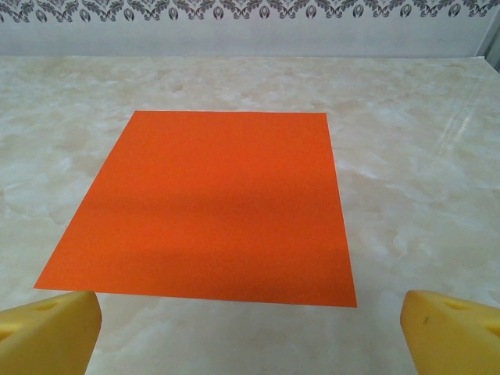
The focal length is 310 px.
How far off are the gripper fingertips from the orange sheet at <205, 205>? Report lengths in centimetres. Digits only. 14.2
